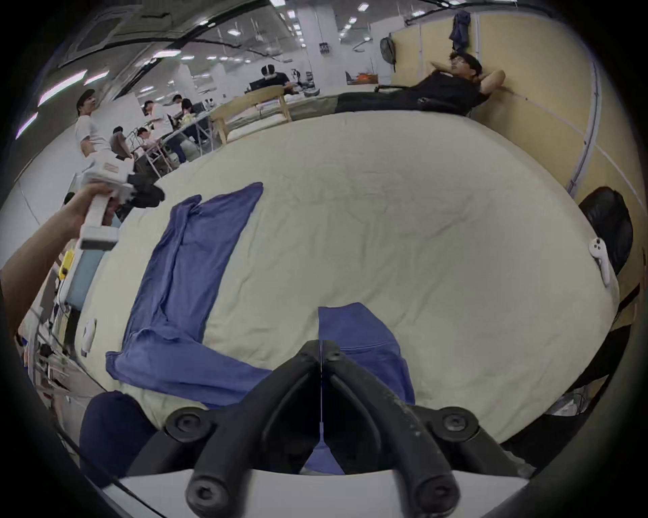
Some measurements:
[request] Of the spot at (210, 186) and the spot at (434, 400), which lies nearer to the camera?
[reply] The spot at (434, 400).
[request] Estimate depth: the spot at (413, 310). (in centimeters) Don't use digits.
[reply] Twenty-one centimetres.
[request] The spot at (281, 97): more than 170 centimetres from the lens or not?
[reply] No.
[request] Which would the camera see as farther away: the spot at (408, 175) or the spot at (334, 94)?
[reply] The spot at (334, 94).
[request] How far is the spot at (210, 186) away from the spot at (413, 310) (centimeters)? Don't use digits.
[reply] Sixty-three centimetres.
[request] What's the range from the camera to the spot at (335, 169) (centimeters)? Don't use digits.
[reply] Forty-two centimetres.
